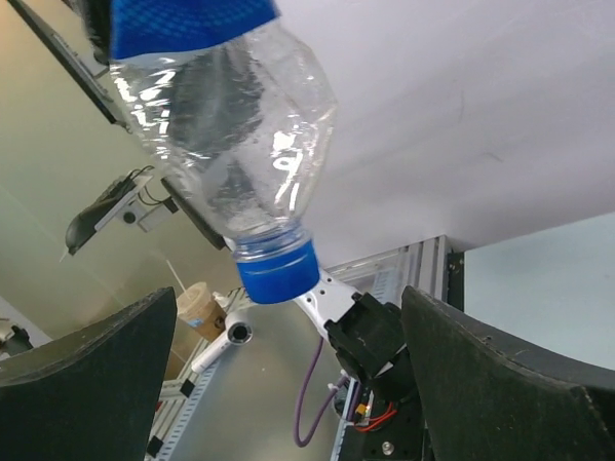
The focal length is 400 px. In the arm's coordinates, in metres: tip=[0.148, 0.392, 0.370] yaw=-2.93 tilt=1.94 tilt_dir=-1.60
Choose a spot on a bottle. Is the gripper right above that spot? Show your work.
Bottle: pixel (228, 98)
Spot straight below the gripper: (287, 294)
Error right in the image ≈ 0.023 m, ignoring height (the point only appears left of the landing spot because of the viewpoint)
Error up in the image ≈ -0.004 m
Image right, in the arm's axes = (cos(yaw), sin(yaw)) = (cos(-2.93), sin(-2.93)) = (-0.978, -0.210)
Image up, in the arm's axes = (-sin(yaw), cos(yaw)) = (0.210, -0.978)
Move = error right · image right + error up · image up = 0.023 · (-0.978, -0.210) + (-0.004) · (0.210, -0.978) = (-0.023, -0.001) m
Goal = tip + move = (0.148, 0.392) + (-0.023, -0.001) = (0.125, 0.391) m
Length of the move = √((-0.023)² + (-0.001)²) = 0.023 m
Lined up (within 0.02 m)? 0.023 ≥ 0.02, so no
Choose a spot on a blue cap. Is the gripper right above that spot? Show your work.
Blue cap: pixel (276, 279)
Spot straight below the gripper: (287, 294)
Error right in the image ≈ 0.001 m
Error up in the image ≈ -0.002 m
Image right, in the arm's axes = (cos(yaw), sin(yaw)) = (cos(-2.93), sin(-2.93)) = (-0.978, -0.210)
Image up, in the arm's axes = (-sin(yaw), cos(yaw)) = (0.210, -0.978)
Move = error right · image right + error up · image up = 0.001 · (-0.978, -0.210) + (-0.002) · (0.210, -0.978) = (-0.001, 0.002) m
Goal = tip + move = (0.148, 0.392) + (-0.001, 0.002) = (0.147, 0.394) m
Length of the move = √((-0.001)² + 0.002²) = 0.002 m
Lined up (within 0.02 m)? 0.002 < 0.02, so yes
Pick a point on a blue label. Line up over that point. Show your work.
Blue label: pixel (148, 26)
Spot straight below the gripper: (287, 294)
Error right in the image ≈ 0.014 m, ignoring height (the point only appears left of the landing spot because of the viewpoint)
Error up in the image ≈ -0.004 m
Image right, in the arm's axes = (cos(yaw), sin(yaw)) = (cos(-2.93), sin(-2.93)) = (-0.978, -0.210)
Image up, in the arm's axes = (-sin(yaw), cos(yaw)) = (0.210, -0.978)
Move = error right · image right + error up · image up = 0.014 · (-0.978, -0.210) + (-0.004) · (0.210, -0.978) = (-0.015, 0.001) m
Goal = tip + move = (0.148, 0.392) + (-0.015, 0.001) = (0.133, 0.393) m
Length of the move = √((-0.015)² + 0.001²) = 0.015 m
Lined up before moving (within 0.02 m)? 0.015 < 0.02, so yes
